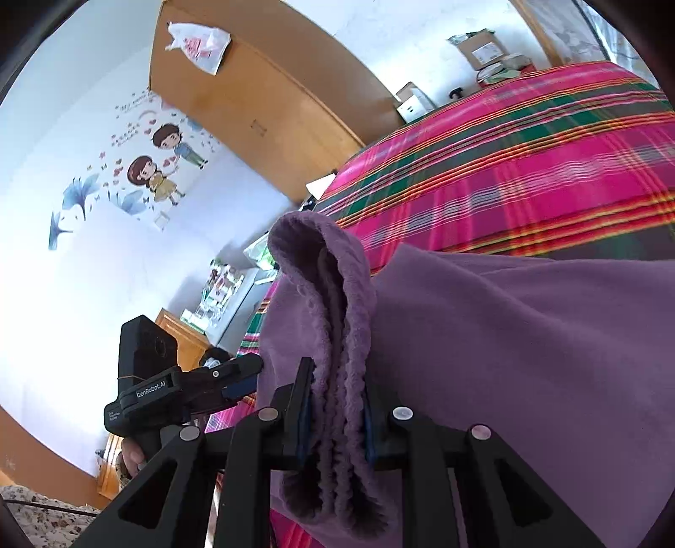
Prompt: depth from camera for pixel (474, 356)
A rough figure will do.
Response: ~13 cm

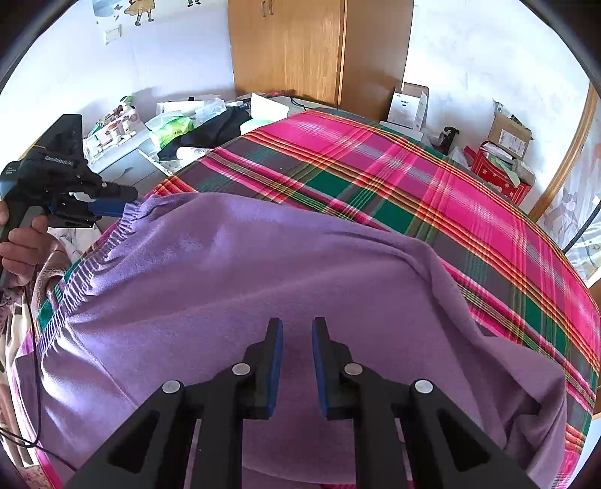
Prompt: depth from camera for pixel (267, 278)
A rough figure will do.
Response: ~16 cm

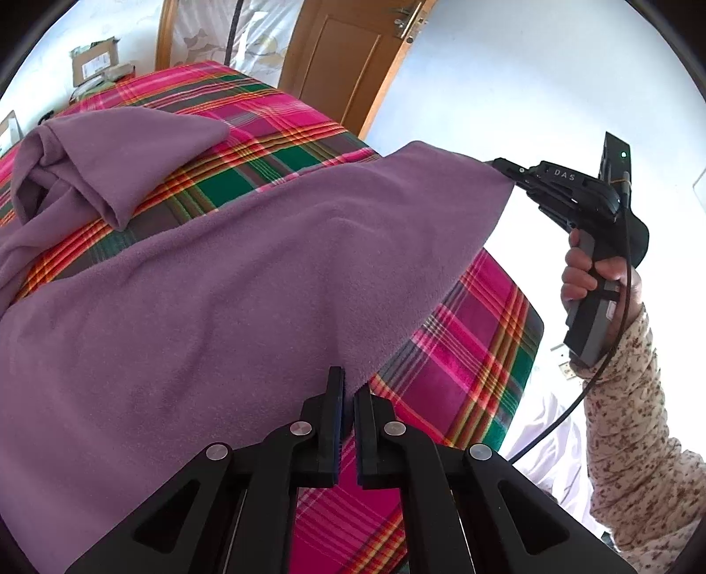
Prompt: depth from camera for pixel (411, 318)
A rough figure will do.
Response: ~15 cm

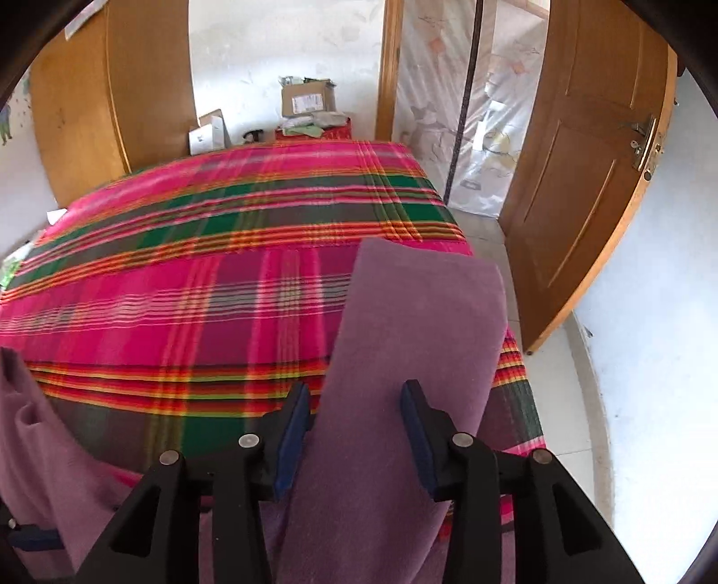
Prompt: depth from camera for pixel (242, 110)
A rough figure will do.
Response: ~99 cm

